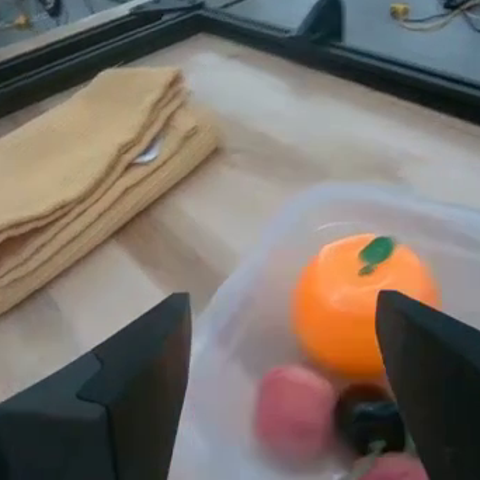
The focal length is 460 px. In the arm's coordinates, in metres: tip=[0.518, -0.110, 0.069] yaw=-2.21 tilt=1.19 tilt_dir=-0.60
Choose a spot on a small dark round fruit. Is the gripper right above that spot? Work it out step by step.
Small dark round fruit: pixel (367, 411)
Going straight down, the gripper lands at: (291, 420)
Error right in the picture ≈ 0.024 m
Error up in the picture ≈ 0.001 m
Picture right, in the arm's axes = (cos(yaw), sin(yaw)) = (cos(-2.21), sin(-2.21)) = (-0.597, -0.803)
Picture up, in the arm's axes = (-sin(yaw), cos(yaw)) = (0.803, -0.597)
Move = error right · picture right + error up · picture up = 0.024 · (-0.597, -0.803) + 0.001 · (0.803, -0.597) = (-0.014, -0.020) m
Goal = tip + move = (0.518, -0.110) + (-0.014, -0.020) = (0.504, -0.130) m
Length of the move = √((-0.014)² + (-0.020)²) = 0.024 m
Lined up (within 0.02 m)? 0.024 ≥ 0.02, so no
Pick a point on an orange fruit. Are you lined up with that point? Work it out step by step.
Orange fruit: pixel (362, 264)
Going straight down, the gripper lands at: (291, 420)
Error right in the picture ≈ 0.029 m
Error up in the picture ≈ 0.043 m
Picture right, in the arm's axes = (cos(yaw), sin(yaw)) = (cos(-2.21), sin(-2.21)) = (-0.597, -0.803)
Picture up, in the arm's axes = (-sin(yaw), cos(yaw)) = (0.803, -0.597)
Move = error right · picture right + error up · picture up = 0.029 · (-0.597, -0.803) + 0.043 · (0.803, -0.597) = (0.017, -0.049) m
Goal = tip + move = (0.518, -0.110) + (0.017, -0.049) = (0.535, -0.159) m
Length of the move = √(0.017² + (-0.049)²) = 0.052 m
Lined up (within 0.02 m)? 0.052 ≥ 0.02, so no
